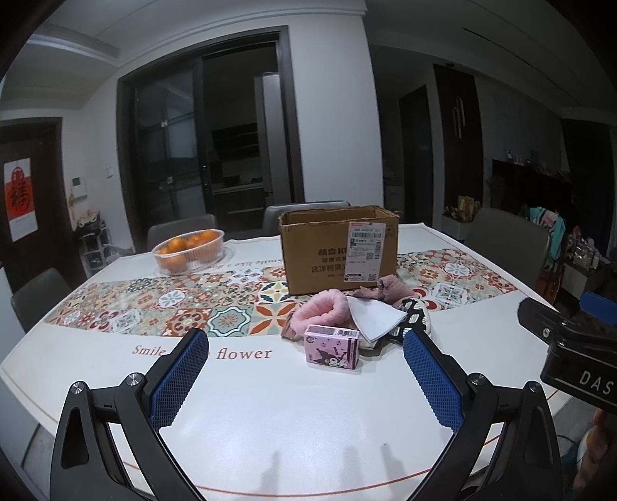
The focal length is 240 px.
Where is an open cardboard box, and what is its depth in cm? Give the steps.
Pixel: (338, 249)
Edges: (282, 255), (399, 241)
Size in pixels = √((399 − 282)² + (255 − 241)²) = 118 px
Real size ≈ 23.0 cm
Depth = focal length × real size ÷ size in pixels = 240 × 23.0 ÷ 118 = 46.8 cm
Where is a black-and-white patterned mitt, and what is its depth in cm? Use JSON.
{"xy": [414, 314], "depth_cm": 31.2}
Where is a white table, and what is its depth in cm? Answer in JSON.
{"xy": [269, 405], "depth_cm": 24.9}
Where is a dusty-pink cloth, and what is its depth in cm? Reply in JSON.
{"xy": [387, 290], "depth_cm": 36.1}
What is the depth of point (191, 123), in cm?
147.0
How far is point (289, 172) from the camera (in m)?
1.618
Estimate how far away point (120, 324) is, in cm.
40.8
